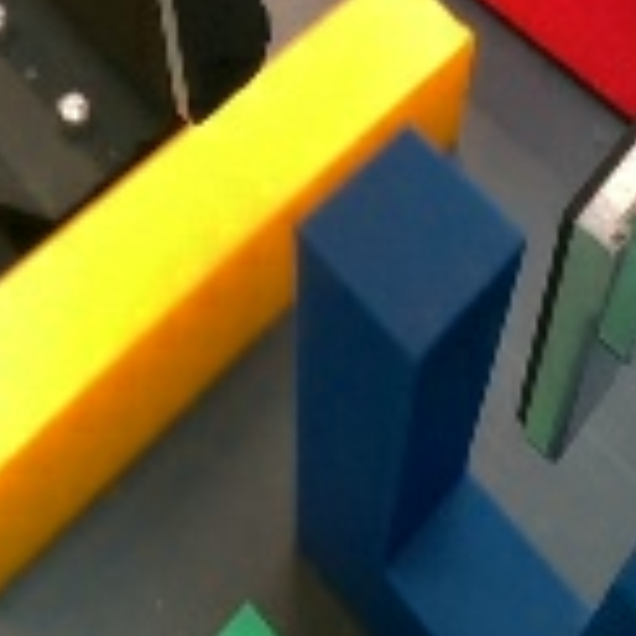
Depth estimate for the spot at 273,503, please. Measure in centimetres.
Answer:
23.1 cm
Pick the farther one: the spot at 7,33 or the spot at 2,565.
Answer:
the spot at 7,33
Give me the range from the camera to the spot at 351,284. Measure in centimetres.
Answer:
14.1 cm
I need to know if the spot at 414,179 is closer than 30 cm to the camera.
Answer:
yes
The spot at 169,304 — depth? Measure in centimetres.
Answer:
21.6 cm
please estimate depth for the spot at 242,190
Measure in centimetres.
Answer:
23.5 cm
